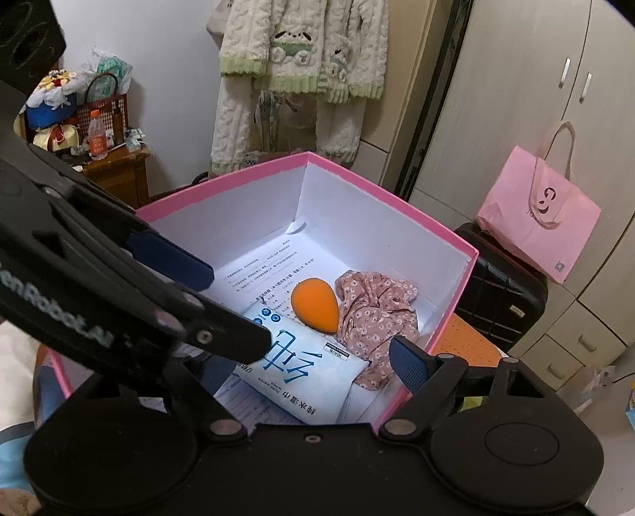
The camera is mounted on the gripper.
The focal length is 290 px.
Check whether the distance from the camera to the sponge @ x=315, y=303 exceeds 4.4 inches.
yes
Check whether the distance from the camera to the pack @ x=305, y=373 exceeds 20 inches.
no
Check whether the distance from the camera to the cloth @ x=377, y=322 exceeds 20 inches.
no
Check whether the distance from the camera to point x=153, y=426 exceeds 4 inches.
no
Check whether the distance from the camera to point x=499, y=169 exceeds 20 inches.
yes
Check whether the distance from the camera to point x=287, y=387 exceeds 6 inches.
yes
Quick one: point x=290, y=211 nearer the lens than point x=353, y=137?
yes
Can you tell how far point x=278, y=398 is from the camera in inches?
8.1 inches
